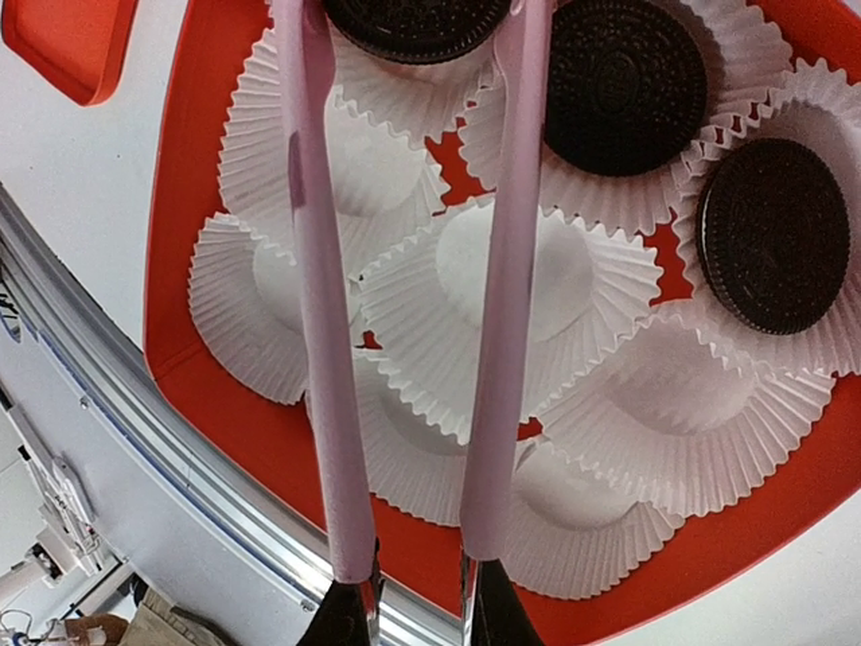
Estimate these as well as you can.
Q1. If a robot cleared objects in order of distance from the camera, nearest first, would the white paper cup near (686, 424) be cleared before the black round sandwich cookie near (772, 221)?
Options: no | yes
A1. no

Q2. In a camera frame with z pointing forward, is the z-offset from the white paper cup to the black round sandwich cookie negative or positive?
Options: negative | positive
A2. negative

Q3. Sweeping upward from the bottom border of the picture, would the black round sandwich cookie be reached before the white paper cup?
Options: yes | no
A3. no

Q4. In a left-right flipped copy of this image, is the gripper to the left or right of the white paper cup?
Options: left | right
A4. right

